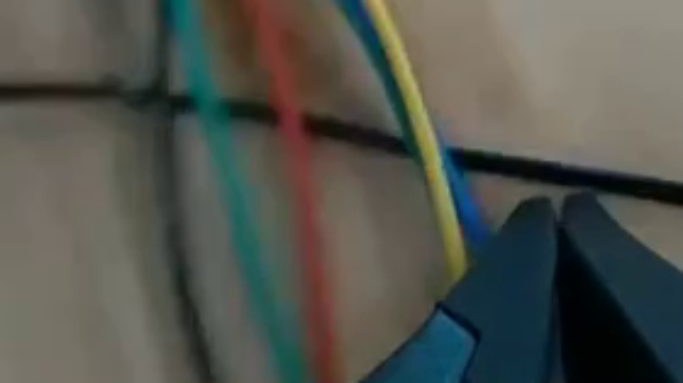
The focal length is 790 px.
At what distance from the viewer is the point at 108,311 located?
0.13 meters

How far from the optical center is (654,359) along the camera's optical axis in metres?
0.06

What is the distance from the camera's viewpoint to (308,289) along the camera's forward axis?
0.12m

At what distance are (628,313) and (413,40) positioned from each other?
63 millimetres

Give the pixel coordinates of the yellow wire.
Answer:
(432, 154)

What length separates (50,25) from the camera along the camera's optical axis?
0.14m

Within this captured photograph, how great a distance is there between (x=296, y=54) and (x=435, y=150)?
0.091 ft

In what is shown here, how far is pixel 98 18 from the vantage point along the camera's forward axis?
0.14 metres

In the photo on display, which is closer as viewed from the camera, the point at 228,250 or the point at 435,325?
the point at 435,325

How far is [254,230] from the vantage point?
0.420 ft

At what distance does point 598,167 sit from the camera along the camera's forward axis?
112 mm

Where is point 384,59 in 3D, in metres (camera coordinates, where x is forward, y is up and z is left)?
(0.120, 0.020, -0.007)

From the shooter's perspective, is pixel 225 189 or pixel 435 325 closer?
pixel 435 325

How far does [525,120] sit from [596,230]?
28mm

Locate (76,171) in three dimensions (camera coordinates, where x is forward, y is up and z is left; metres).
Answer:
(0.136, 0.004, 0.041)

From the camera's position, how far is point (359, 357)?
0.402ft

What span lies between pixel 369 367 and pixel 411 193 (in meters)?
0.03

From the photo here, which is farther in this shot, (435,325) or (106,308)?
(106,308)
